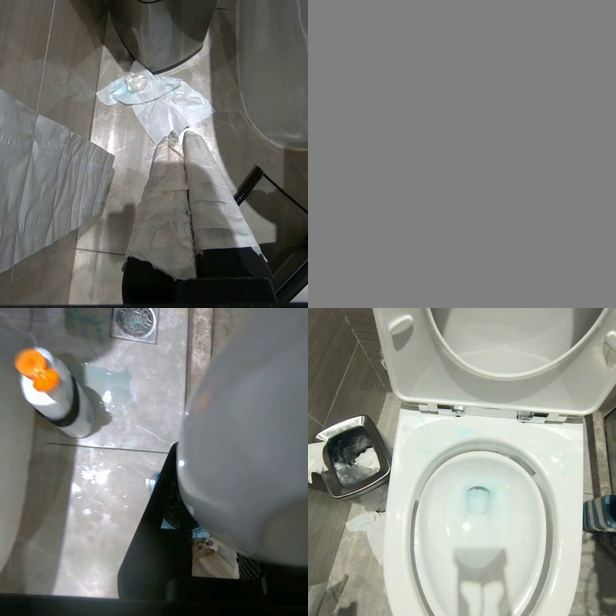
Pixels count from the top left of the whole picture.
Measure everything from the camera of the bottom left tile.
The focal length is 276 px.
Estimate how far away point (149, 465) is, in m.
0.594
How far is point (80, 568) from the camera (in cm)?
55.3
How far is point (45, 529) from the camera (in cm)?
54.7
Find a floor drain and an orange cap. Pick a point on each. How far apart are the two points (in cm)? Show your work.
Floor drain: at (134, 322), depth ≈ 61.6 cm
Orange cap: at (46, 379), depth ≈ 30.2 cm
Gap across the image ≈ 23.0 cm
Depth gap = 61.6 - 30.2 = 31.4 cm
Distance = sqrt(gap across the image^2 + depth gap^2) = sqrt(23.0^2 + 31.4^2) = 38.9 cm
